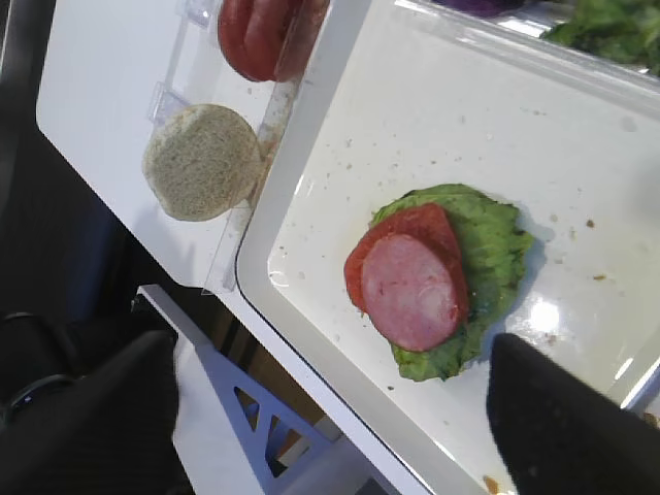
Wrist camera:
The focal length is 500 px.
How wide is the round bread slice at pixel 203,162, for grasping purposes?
Approximately 3.3 inches.
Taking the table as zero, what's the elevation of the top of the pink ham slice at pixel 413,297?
Its top is 1.8 inches up.
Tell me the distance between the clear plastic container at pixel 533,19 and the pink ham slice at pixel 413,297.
It comes to 6.1 inches.
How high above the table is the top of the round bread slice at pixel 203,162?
It reaches 3.5 inches.
